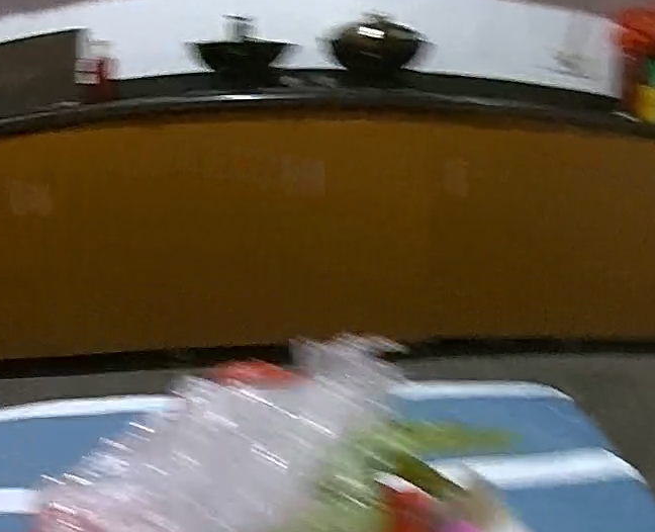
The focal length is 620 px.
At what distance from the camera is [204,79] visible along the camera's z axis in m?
2.09

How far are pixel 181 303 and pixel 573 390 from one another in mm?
1140

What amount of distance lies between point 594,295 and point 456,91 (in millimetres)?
875

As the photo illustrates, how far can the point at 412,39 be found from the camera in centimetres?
178.5

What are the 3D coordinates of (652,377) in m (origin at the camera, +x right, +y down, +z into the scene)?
(1.014, 0.311, 1.736)

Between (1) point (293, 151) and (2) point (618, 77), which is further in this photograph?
(2) point (618, 77)

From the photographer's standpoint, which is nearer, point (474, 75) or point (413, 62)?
point (413, 62)

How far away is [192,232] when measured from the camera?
168.7cm

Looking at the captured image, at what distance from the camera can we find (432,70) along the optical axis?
2.16 metres

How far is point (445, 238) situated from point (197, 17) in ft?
3.87

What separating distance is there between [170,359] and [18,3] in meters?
1.48

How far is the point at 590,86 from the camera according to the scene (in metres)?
2.20

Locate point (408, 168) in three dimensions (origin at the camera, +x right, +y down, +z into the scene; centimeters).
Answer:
(21.5, -27.1, 168.3)

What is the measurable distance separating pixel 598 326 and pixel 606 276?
16.7cm

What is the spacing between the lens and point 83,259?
1.68 m

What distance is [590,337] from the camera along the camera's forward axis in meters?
1.91

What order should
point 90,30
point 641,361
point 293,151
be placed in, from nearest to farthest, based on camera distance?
1. point 293,151
2. point 641,361
3. point 90,30

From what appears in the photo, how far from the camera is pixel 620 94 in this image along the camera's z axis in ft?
7.02

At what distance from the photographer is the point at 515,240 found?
1753 mm

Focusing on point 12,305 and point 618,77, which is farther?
point 618,77

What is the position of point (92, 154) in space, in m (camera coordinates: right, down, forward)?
(-0.637, -0.331, 1.608)

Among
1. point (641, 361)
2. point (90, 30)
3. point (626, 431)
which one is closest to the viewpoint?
point (626, 431)

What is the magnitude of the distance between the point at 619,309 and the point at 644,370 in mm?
214
